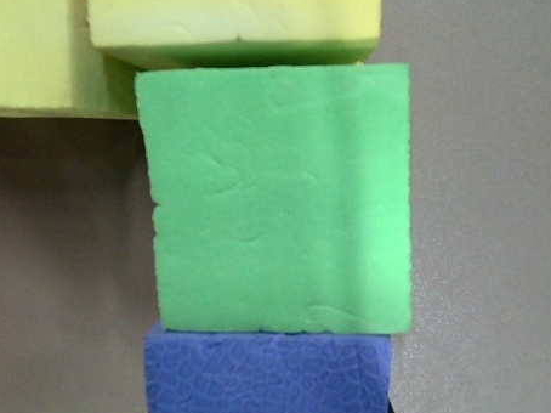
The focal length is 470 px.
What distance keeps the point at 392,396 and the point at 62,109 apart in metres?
0.146

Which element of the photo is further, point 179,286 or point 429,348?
point 429,348

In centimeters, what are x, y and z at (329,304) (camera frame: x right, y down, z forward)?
(1.2, 2.2, 10.4)

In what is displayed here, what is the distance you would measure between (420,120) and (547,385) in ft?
0.368

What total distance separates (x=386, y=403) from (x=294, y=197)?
0.171 ft

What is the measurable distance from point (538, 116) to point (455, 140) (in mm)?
30

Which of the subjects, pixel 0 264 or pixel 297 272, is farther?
pixel 0 264

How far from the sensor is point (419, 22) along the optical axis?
0.155 meters

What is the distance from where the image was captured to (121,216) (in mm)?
170

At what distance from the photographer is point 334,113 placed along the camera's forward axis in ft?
0.330

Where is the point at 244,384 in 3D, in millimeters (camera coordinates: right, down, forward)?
(-7, 40, 104)

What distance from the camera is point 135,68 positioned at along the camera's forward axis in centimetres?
13.0

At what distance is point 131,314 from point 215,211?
0.294 feet

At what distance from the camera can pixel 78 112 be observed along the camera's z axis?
11.7 cm

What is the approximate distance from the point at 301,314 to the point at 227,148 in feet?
0.131

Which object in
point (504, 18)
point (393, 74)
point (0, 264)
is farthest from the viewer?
point (0, 264)

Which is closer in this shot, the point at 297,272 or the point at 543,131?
the point at 297,272

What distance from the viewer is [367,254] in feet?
0.338

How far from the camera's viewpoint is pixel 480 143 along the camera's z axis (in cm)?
15.9

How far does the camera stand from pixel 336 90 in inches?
3.93

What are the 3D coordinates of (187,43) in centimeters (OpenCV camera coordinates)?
(-1.9, -3.5, 10.3)

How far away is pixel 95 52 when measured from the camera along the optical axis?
11.0 centimetres

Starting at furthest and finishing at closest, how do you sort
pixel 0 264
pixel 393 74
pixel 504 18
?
1. pixel 0 264
2. pixel 504 18
3. pixel 393 74
